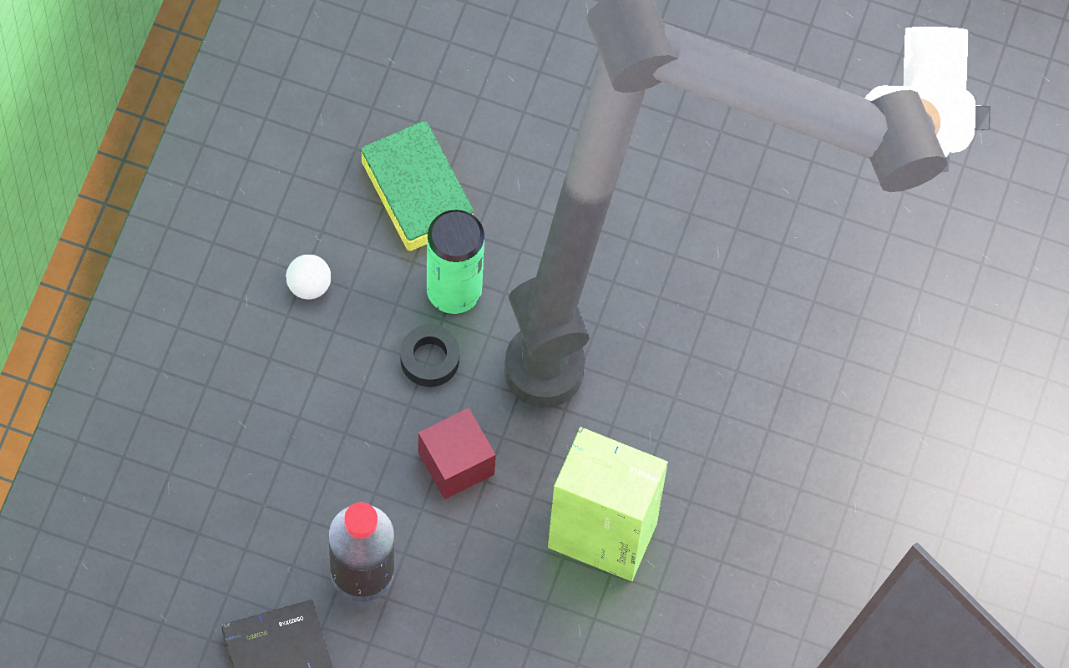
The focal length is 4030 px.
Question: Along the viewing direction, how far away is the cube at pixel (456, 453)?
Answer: It's 3.75 meters away.

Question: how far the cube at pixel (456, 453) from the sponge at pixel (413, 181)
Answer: 0.29 meters or so.

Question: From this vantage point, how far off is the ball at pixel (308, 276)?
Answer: Roughly 3.83 meters.

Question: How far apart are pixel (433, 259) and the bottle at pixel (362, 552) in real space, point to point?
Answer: 0.30 meters or so.

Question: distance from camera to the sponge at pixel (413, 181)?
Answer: Maybe 3.88 meters.

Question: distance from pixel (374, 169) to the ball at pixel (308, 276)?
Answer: I'd say 0.13 meters.

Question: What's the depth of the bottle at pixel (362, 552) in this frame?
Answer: It's about 3.64 meters away.

